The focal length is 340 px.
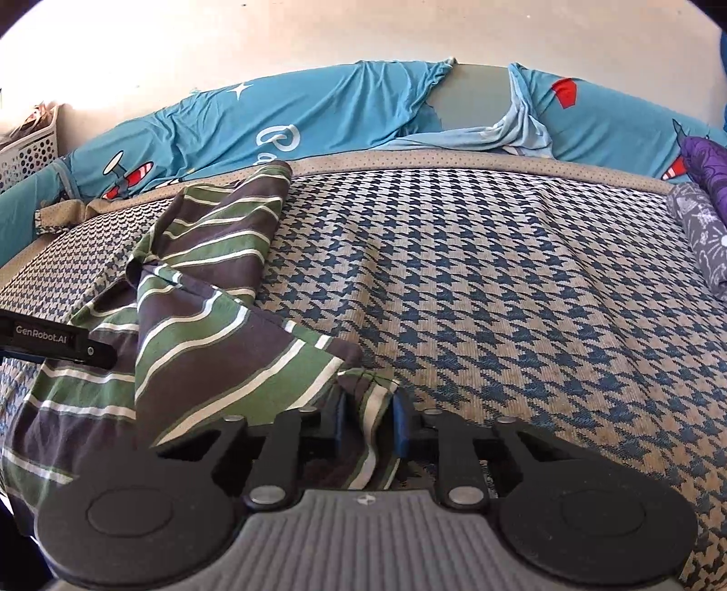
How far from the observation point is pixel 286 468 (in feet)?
0.22

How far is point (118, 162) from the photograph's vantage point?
1.700 feet

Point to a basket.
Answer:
(32, 146)

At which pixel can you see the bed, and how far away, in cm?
(500, 282), 24.9 cm

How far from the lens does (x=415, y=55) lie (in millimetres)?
451

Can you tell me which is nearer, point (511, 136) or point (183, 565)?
point (183, 565)

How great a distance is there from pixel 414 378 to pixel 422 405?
20mm

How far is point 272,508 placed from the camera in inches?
2.13

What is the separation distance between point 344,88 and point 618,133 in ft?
1.54

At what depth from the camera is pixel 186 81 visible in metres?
0.50

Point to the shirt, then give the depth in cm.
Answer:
[205, 296], 23.5 cm

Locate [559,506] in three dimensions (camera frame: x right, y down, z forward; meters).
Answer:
(0.036, 0.036, 0.048)

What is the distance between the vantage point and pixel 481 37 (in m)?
0.41

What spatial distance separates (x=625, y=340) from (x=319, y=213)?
317mm

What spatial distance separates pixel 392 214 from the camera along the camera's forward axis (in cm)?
34.2

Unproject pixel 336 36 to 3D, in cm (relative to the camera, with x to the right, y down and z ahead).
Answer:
(-5.0, -49.2, 44.6)

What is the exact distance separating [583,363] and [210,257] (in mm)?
310

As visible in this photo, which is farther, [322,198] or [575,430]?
[322,198]

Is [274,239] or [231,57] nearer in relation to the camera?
[274,239]

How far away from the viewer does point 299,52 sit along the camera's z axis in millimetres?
469
